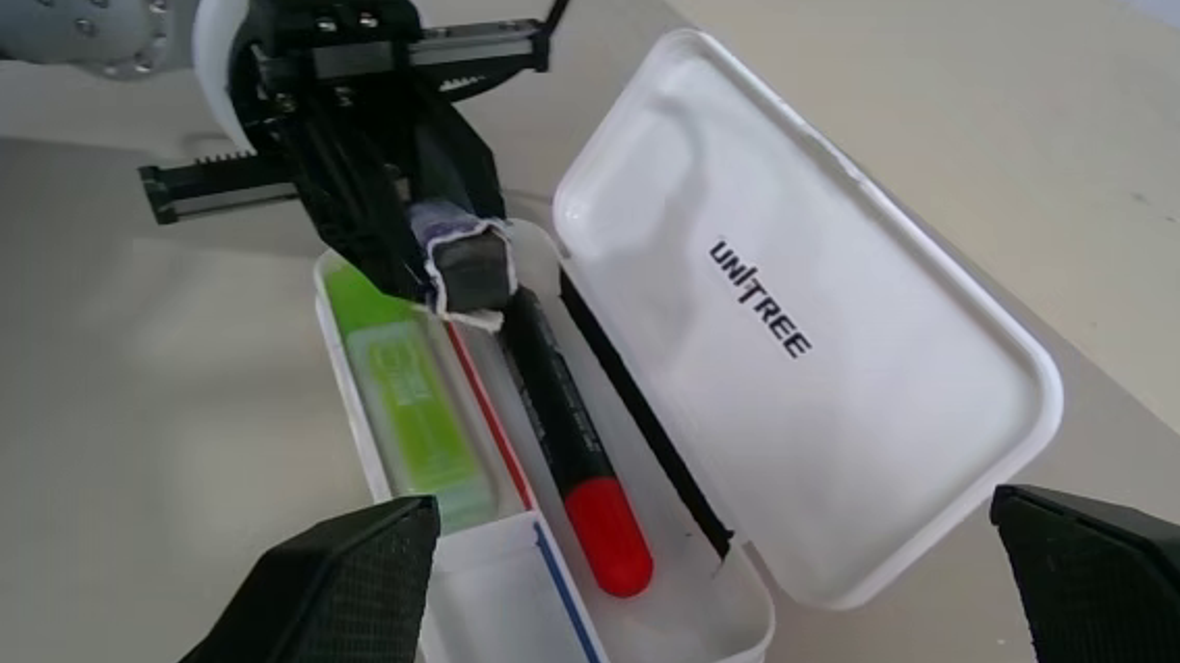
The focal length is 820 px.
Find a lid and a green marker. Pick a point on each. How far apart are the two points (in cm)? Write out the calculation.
Lid: pixel (846, 393), depth ≈ 22.2 cm
Green marker: pixel (426, 449), depth ≈ 24.0 cm
Gap across the image ≈ 12.0 cm
Depth gap = 24.0 − 22.2 = 1.8 cm
Total distance = √(gap across the image² + depth gap²) = √(12.0² + 1.8²) = 12.1 cm
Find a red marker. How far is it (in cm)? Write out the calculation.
Pixel: (593, 495)
Opposite edges: (545, 456), (596, 434)
Apparent span = √((596 − 545)² + (456 − 434)²) = 56 px
Actual span ≈ 1.7 cm
Depth = focal length × actual span / apparent span = 820 × 1.7 / 56 = 24.9 cm
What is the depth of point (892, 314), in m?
0.217
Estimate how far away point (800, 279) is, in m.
0.238
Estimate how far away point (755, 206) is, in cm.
25.3
